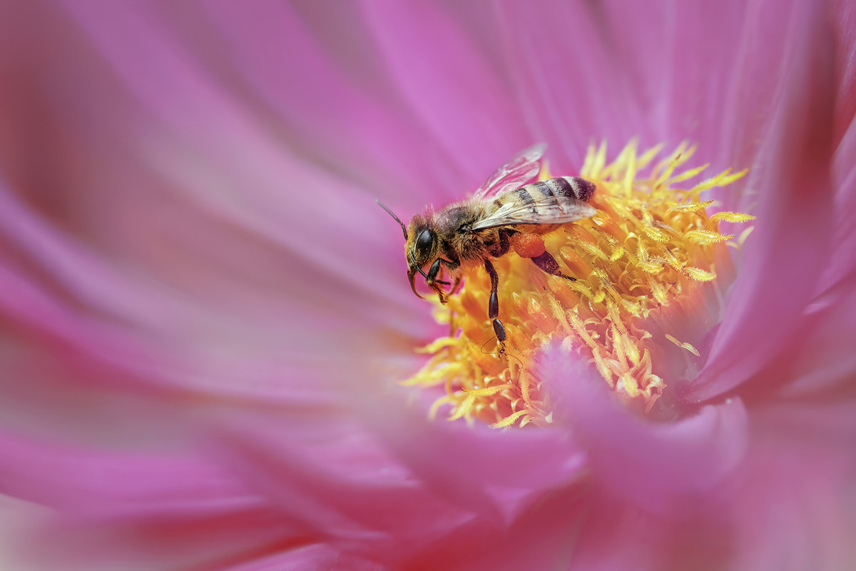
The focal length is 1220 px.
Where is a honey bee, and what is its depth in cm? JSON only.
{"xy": [495, 227], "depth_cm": 7.4}
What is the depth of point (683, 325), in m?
0.069
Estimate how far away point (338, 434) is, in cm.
8.0
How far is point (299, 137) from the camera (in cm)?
9.4
